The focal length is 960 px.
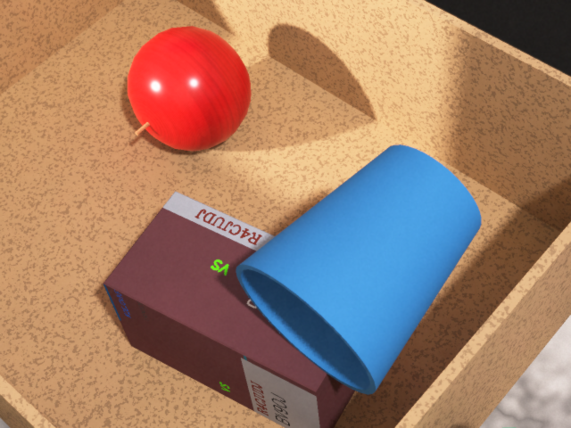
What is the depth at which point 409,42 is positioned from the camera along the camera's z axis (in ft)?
1.802

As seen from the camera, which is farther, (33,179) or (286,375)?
(33,179)

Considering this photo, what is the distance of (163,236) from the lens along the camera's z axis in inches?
19.81

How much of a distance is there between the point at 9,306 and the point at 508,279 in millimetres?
294

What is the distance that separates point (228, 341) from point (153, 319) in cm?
4.9

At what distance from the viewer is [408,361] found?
53.0 centimetres

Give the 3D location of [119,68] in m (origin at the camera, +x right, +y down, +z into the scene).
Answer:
(-0.117, -0.103, 0.675)

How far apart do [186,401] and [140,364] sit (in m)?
0.036

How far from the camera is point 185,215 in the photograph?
51.0cm

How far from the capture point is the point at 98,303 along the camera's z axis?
1.857 feet

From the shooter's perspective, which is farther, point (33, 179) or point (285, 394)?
point (33, 179)

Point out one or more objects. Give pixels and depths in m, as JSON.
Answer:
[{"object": "box", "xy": [214, 317], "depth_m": 0.473}]

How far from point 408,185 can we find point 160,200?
0.234 m

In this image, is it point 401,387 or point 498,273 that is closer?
point 401,387

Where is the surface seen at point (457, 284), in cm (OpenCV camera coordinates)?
(9.9, 4.1, 55.5)

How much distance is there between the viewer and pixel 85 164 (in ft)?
2.059

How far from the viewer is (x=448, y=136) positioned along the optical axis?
1.920ft

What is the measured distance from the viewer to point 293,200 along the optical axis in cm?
59.8
